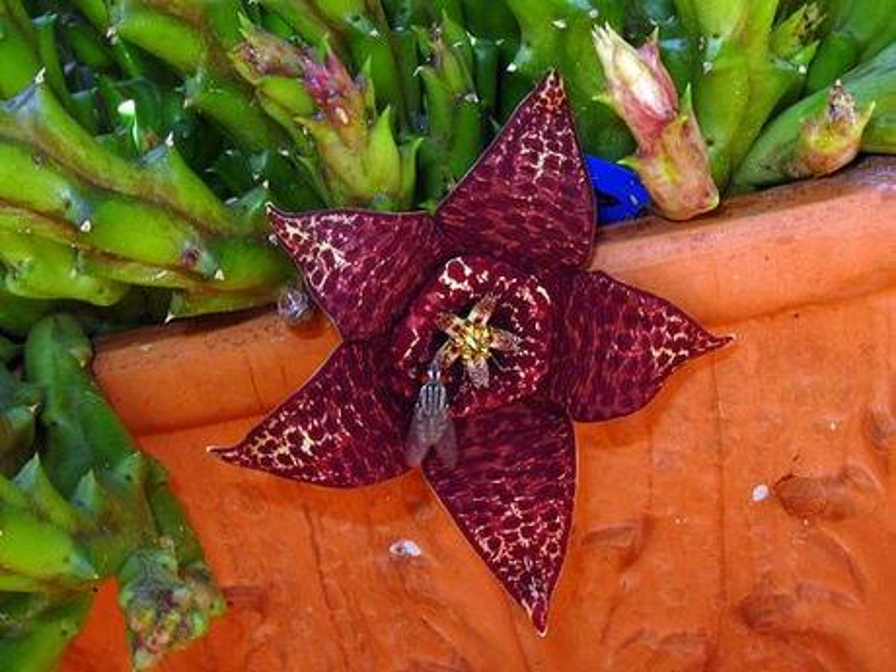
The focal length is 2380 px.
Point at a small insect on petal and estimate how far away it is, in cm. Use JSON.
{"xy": [431, 423], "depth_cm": 23.5}
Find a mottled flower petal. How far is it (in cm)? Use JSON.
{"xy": [515, 497], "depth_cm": 23.6}
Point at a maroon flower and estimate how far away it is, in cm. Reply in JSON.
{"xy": [474, 347], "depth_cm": 23.6}
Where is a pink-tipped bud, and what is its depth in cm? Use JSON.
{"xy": [657, 127], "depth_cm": 22.6}
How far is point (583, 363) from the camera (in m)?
0.238
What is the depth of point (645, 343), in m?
0.233
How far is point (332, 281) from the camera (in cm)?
22.9
